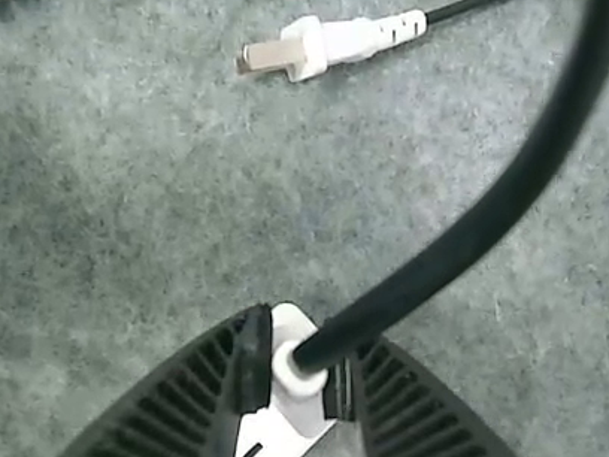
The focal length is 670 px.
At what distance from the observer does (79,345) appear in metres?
0.17

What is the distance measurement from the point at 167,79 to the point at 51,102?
0.03 metres

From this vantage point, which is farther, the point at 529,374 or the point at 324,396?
the point at 529,374

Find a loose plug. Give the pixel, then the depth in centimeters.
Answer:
(344, 39), 17.6 centimeters

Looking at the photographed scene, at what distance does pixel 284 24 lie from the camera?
0.19m

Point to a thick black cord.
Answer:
[544, 163]

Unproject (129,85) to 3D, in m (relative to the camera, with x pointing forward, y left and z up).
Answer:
(0.183, 0.047, 0.038)

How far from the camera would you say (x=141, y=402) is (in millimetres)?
102

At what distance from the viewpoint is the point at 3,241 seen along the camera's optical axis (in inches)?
6.87

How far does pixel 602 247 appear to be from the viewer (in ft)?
0.62

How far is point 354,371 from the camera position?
11.4 cm

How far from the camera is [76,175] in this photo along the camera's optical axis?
0.18m

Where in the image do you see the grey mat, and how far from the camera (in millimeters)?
(75, 163), 179 millimeters

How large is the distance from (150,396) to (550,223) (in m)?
0.13

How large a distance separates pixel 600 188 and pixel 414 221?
57mm

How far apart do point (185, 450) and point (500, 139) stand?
0.13 meters

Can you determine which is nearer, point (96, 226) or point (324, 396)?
point (324, 396)

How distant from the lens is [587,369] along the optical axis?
0.604ft

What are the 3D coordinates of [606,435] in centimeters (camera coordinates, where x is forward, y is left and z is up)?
(18.2, -8.3, -5.7)
